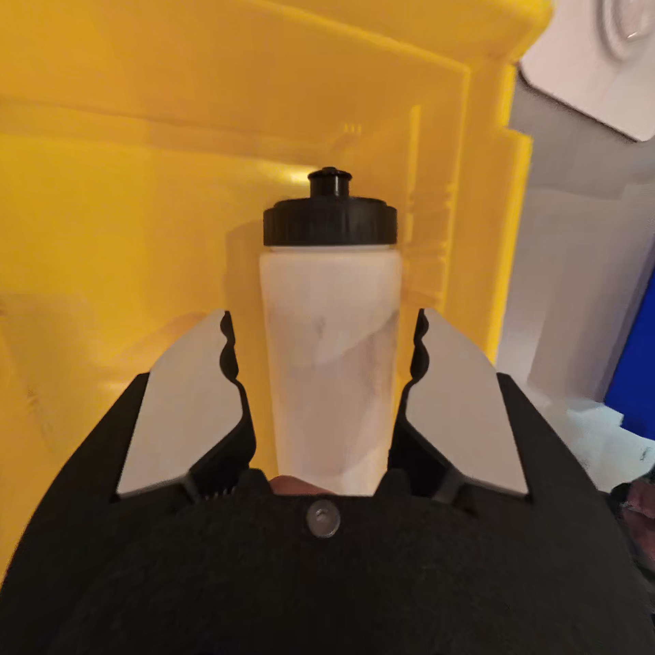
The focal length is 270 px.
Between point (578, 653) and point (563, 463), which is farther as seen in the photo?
point (563, 463)

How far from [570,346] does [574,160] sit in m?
0.207

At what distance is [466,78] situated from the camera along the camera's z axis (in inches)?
4.13

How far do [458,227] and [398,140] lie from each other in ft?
0.188

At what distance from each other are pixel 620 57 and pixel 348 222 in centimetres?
32.6

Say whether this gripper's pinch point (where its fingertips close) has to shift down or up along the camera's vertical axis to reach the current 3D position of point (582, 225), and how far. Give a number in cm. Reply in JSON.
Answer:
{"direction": "up", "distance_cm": 9.4}

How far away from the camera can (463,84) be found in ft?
0.351

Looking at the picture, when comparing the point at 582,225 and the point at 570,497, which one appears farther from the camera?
the point at 582,225

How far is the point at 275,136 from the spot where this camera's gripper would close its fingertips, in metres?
0.099

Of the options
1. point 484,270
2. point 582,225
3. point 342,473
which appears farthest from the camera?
point 582,225

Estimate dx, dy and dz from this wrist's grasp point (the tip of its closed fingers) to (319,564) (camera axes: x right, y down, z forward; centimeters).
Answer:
(0.0, 4.7, -10.0)

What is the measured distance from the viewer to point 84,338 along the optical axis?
143 mm

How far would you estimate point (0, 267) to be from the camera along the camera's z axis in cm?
12.3

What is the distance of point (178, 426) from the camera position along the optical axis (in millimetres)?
69

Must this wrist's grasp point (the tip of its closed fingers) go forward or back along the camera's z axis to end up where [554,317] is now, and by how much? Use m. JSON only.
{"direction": "forward", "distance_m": 0.162}

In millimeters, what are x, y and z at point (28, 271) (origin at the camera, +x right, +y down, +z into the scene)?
(-138, -26, 127)

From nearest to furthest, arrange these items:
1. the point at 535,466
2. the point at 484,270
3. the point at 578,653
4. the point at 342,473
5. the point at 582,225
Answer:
1. the point at 578,653
2. the point at 535,466
3. the point at 484,270
4. the point at 342,473
5. the point at 582,225

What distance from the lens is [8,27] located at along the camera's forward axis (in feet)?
0.251

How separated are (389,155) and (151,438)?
0.160 m

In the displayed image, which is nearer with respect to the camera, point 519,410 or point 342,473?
point 519,410

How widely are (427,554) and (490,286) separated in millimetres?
102

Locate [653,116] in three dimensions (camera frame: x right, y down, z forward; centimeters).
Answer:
(32.1, -20.8, 27.1)

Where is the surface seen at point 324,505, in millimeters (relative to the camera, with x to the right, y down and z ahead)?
(-1, 33, 51)

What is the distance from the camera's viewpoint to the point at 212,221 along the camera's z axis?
151 mm

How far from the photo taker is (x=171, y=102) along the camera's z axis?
0.115 m

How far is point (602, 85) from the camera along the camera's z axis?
234 millimetres
